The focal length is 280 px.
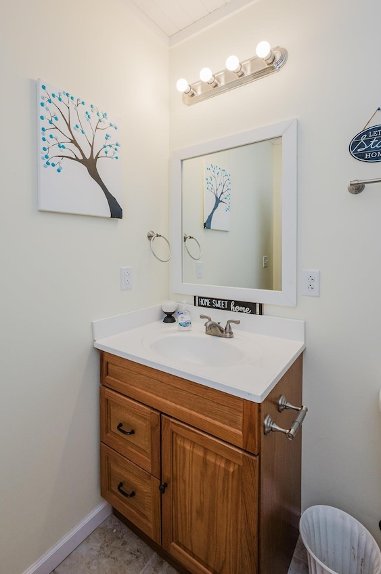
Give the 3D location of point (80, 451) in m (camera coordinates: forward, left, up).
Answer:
(1.32, 0.51, -0.76)

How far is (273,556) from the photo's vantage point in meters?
1.05

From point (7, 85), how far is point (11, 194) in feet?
1.27

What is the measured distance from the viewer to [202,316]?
4.84ft

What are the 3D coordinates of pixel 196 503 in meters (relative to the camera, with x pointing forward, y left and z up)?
(1.05, -0.02, -0.78)

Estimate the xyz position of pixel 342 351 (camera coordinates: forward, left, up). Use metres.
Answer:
(1.23, -0.65, -0.27)

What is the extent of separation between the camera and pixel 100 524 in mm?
1424

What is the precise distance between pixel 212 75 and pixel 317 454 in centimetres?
190

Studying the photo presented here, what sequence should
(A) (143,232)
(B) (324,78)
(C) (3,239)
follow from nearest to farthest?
(C) (3,239) → (B) (324,78) → (A) (143,232)

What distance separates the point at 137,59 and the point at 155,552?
2.43m

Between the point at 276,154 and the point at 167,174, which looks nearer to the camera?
the point at 276,154

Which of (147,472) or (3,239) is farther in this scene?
(147,472)

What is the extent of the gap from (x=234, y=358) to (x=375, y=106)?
3.86 ft

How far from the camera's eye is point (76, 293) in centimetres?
126

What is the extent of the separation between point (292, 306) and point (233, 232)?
512 mm

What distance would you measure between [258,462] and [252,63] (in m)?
1.67

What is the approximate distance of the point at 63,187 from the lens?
1147mm

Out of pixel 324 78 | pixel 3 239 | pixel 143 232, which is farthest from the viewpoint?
pixel 143 232

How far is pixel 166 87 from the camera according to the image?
1656 millimetres

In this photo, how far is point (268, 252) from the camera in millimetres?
1391

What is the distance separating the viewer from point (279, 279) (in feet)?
4.44

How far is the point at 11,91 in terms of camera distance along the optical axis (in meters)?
0.97

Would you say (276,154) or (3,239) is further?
(276,154)
